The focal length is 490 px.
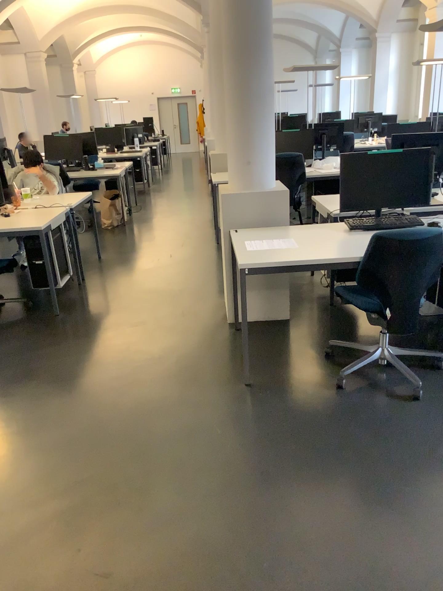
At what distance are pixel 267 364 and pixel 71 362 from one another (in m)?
1.27

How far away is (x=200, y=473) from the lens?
214cm

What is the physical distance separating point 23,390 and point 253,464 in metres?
1.51

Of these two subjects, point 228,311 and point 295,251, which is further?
point 228,311

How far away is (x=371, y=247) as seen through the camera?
2.53m

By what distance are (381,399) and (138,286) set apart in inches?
101

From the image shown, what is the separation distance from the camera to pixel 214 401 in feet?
8.79

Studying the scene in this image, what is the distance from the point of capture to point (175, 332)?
11.6ft

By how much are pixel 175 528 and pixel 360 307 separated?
4.94 ft

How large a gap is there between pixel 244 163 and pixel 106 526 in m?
2.40

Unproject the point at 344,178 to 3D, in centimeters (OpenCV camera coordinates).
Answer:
(79, -71, 314)

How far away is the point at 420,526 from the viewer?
5.95ft

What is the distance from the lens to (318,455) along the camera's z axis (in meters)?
2.21

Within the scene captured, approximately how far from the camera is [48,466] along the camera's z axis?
7.35 feet

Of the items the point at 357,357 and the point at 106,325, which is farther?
the point at 106,325

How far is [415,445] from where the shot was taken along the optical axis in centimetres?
223

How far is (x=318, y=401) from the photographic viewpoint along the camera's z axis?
2.62 m

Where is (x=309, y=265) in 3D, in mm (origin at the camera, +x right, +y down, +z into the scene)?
(461, -122, 2561)

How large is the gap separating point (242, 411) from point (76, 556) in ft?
3.52

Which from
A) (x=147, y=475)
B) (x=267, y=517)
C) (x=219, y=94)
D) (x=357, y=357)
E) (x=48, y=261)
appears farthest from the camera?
(x=48, y=261)

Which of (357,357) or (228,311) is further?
(228,311)

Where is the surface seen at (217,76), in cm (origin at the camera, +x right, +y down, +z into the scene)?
(-2, -139, 322)

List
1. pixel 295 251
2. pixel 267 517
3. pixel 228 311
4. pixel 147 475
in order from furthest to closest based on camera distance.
pixel 228 311 > pixel 295 251 > pixel 147 475 > pixel 267 517
